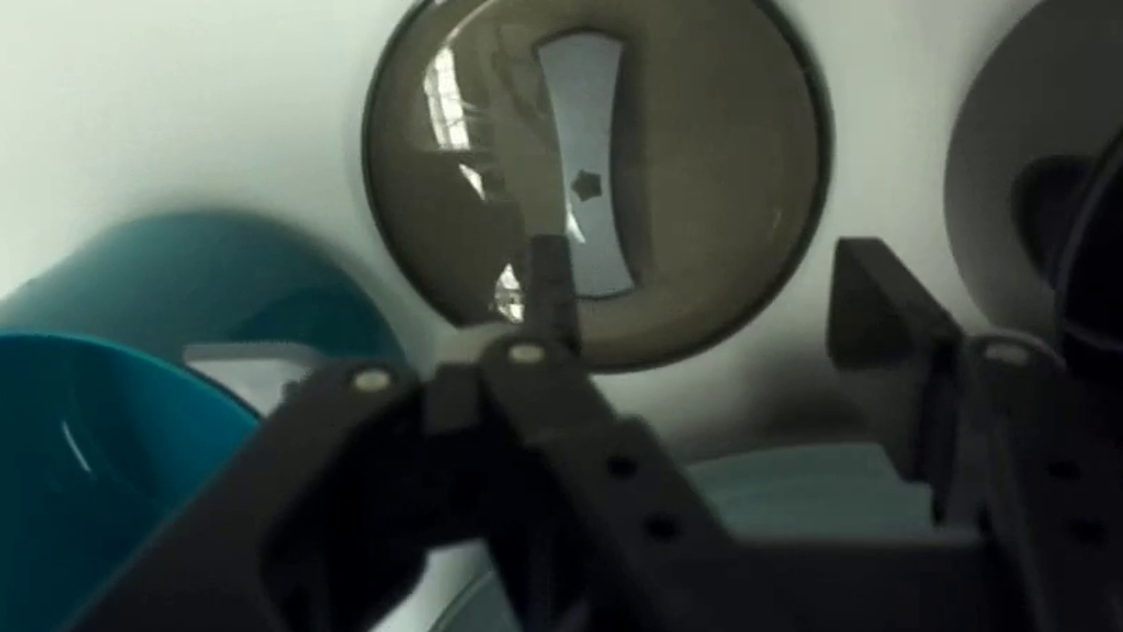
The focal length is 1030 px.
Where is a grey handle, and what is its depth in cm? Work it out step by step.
Position in the image: (580, 58)
Endpoints: (578, 33), (591, 297)
Span in pixels = √((591 - 578)² + (297 - 33)²) = 264 px
Physical span ≈ 6.5 cm
Distance = focal length · physical span / span in pixels = 1030 · 6.5 / 264 = 25.4 cm
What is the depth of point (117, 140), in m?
0.269
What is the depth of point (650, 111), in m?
0.248
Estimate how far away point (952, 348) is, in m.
0.130
